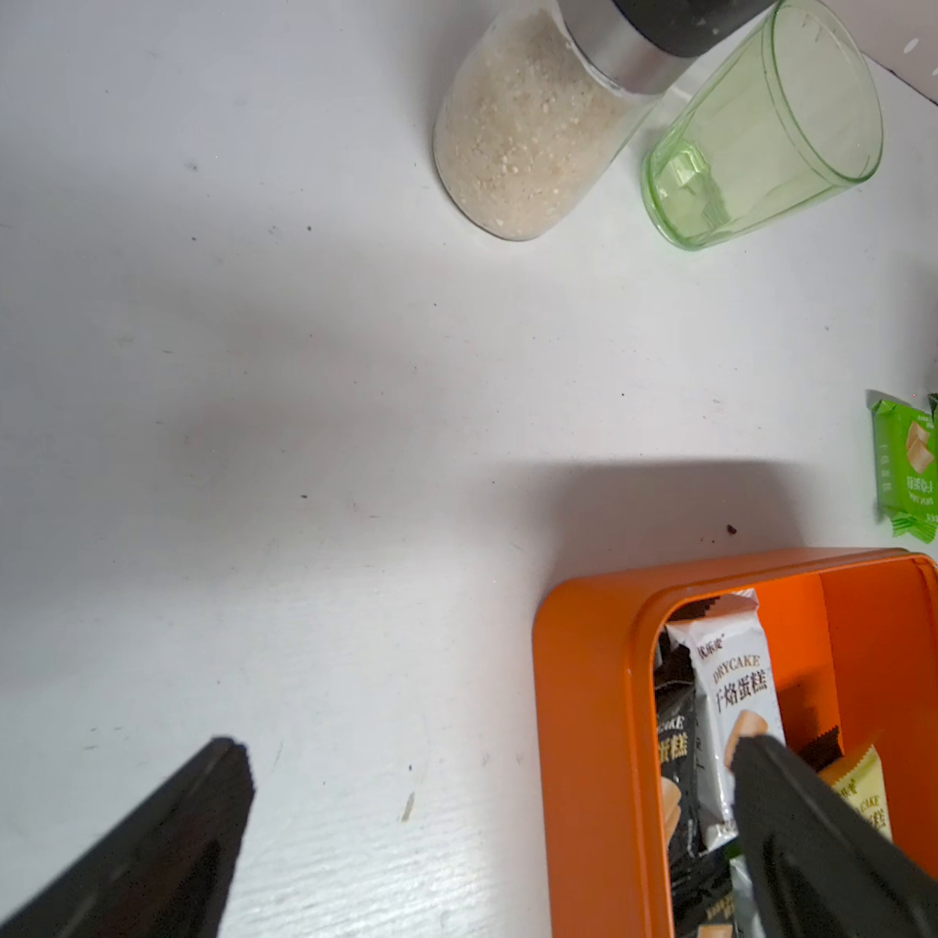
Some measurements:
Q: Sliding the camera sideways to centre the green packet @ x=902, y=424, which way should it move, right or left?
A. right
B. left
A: A.
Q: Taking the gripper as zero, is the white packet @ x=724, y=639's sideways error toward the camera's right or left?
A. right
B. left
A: A.
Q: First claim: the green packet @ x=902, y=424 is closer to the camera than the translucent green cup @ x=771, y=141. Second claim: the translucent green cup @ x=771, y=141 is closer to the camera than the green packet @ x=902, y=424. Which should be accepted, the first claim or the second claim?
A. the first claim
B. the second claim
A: B.
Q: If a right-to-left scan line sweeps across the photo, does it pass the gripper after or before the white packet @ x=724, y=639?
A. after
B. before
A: A.
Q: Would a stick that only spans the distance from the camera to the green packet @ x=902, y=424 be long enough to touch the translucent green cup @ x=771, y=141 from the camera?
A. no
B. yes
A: B.
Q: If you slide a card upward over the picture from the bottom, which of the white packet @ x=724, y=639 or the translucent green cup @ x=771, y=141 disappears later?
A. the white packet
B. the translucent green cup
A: B.
